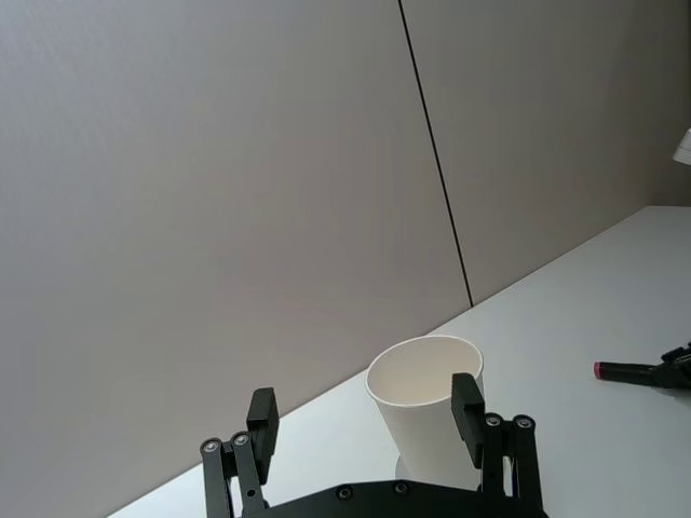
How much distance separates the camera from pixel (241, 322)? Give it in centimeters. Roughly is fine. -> The depth of pixel (241, 322) is 47 cm.
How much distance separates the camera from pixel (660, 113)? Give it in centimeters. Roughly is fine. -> The depth of pixel (660, 113) is 76 cm.
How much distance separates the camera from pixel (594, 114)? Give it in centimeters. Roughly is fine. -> The depth of pixel (594, 114) is 68 cm.
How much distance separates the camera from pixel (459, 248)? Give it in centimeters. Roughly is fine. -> The depth of pixel (459, 248) is 60 cm.
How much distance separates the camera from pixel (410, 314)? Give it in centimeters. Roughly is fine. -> The depth of pixel (410, 314) is 57 cm.
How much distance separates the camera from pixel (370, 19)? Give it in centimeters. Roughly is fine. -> The depth of pixel (370, 19) is 49 cm.
